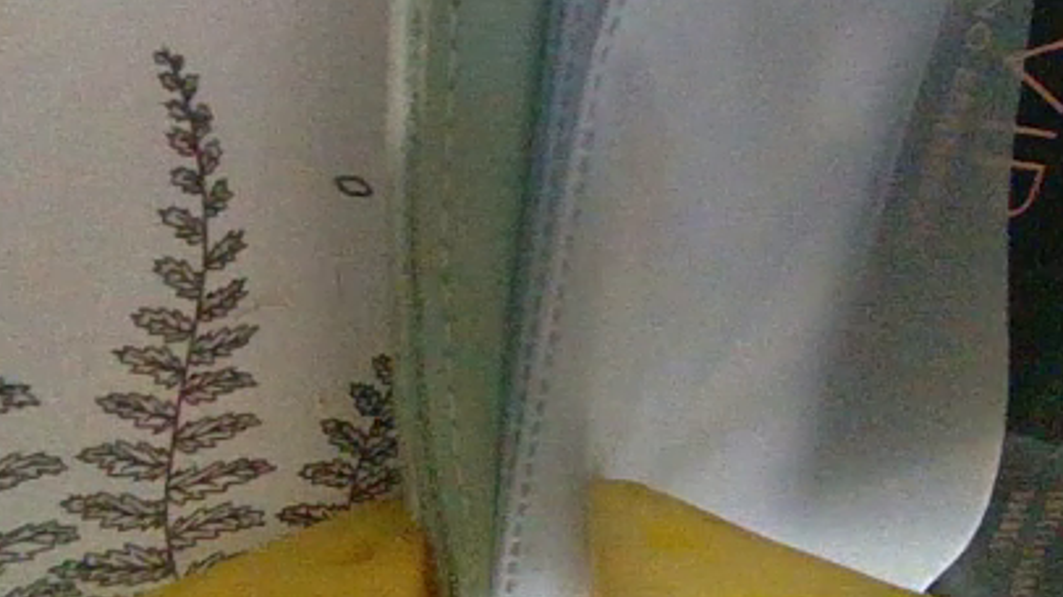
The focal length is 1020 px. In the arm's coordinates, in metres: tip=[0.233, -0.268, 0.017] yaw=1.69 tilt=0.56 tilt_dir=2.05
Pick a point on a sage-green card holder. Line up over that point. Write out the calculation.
Sage-green card holder: pixel (462, 192)
Spot straight below the gripper: (507, 539)
Gap right in the picture: about -0.004 m
Gap up in the picture: about 0.034 m
Picture right, in the arm's axes = (cos(yaw), sin(yaw)) = (cos(1.69), sin(1.69)) = (-0.119, 0.993)
Picture up, in the arm's axes = (-sin(yaw), cos(yaw)) = (-0.993, -0.119)
Move = gap right * picture right + gap up * picture up = -0.004 * (-0.119, 0.993) + 0.034 * (-0.993, -0.119) = (-0.033, -0.008) m
New position = tip + move = (0.233, -0.268) + (-0.033, -0.008) = (0.200, -0.276) m
Distance to move = sqrt((-0.033)^2 + (-0.008)^2) = 0.034 m
Lined up before the move (within 0.02 m)? 0.034 >= 0.02, so no
